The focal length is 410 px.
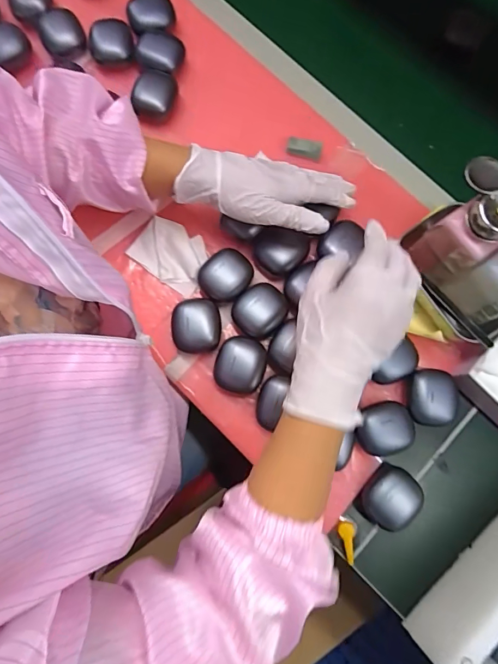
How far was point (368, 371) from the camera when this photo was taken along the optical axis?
1.028ft

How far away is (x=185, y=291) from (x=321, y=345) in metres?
0.200

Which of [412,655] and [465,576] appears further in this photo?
[412,655]

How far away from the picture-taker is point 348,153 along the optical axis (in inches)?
19.50

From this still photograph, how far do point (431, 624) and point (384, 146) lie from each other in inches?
20.34

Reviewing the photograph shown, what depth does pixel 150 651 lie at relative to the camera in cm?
22.6

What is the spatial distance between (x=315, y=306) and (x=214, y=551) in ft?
0.627

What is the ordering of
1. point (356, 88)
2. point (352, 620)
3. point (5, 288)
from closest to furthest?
point (5, 288) → point (352, 620) → point (356, 88)

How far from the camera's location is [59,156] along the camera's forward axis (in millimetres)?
357

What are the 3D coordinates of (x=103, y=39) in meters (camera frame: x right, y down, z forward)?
(-0.175, -0.355, 0.488)

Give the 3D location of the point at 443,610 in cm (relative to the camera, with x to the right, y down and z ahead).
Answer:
(17.7, 25.4, 38.1)

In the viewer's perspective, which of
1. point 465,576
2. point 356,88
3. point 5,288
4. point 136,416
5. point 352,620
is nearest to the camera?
point 5,288

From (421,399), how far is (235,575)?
0.253m

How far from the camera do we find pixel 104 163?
35.9 centimetres

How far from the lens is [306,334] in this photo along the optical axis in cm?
31.5

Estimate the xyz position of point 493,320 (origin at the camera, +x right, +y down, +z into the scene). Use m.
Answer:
(0.247, -0.012, 0.417)

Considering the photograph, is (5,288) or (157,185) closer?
(5,288)

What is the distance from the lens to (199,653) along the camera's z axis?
252 mm

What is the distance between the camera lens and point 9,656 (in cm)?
14.9

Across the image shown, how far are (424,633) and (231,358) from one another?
304 millimetres

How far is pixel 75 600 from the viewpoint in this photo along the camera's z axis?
214 millimetres

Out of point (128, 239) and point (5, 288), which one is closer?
point (5, 288)

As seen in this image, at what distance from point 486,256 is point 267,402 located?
0.243 meters
